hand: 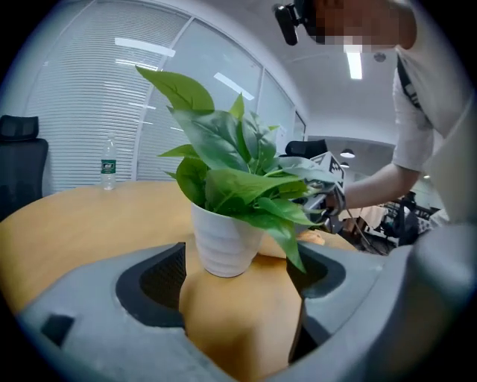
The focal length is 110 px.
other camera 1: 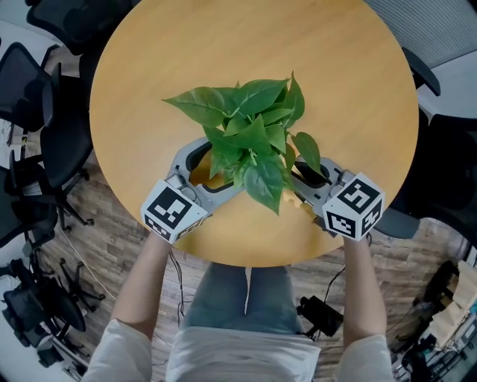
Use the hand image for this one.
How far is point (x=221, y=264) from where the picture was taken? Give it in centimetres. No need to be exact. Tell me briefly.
Point (x=221, y=264) sits about 12 centimeters away.
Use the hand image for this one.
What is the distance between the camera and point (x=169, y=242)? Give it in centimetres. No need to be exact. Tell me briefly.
It's 17 centimeters away.
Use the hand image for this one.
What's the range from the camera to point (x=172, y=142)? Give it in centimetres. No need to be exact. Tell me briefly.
Estimated at 74 centimeters.
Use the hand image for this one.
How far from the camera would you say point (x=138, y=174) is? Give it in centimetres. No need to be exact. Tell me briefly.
I'd say 62 centimeters.
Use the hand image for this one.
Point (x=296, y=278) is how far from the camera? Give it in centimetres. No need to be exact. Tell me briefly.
It's 8 centimeters away.
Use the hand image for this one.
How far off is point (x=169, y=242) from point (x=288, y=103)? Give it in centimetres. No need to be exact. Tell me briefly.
It's about 258 centimeters.
